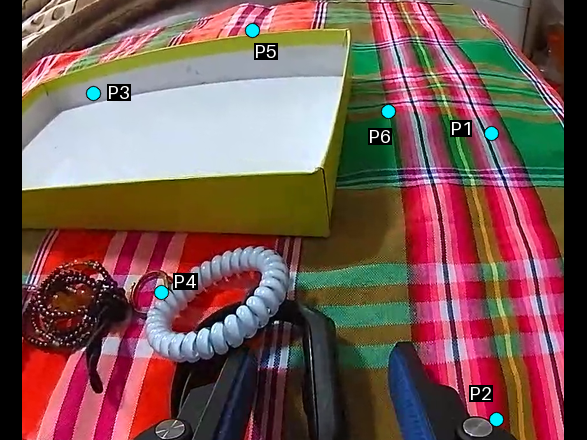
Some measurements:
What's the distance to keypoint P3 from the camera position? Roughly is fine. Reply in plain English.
Measured from the camera, keypoint P3 is 0.29 m away.
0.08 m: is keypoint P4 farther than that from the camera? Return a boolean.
True
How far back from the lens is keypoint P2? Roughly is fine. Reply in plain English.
The distance between the lens and keypoint P2 is 0.10 m.
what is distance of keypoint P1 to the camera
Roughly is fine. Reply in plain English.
The picture puts keypoint P1 at a depth of 0.19 m.
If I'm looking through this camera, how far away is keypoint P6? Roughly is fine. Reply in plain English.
Looking through the camera, keypoint P6 is about 0.21 m away.
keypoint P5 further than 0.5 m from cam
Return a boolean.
False
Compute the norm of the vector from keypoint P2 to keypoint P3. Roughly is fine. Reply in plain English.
distance from keypoint P2 to keypoint P3 is roughly 0.35 m
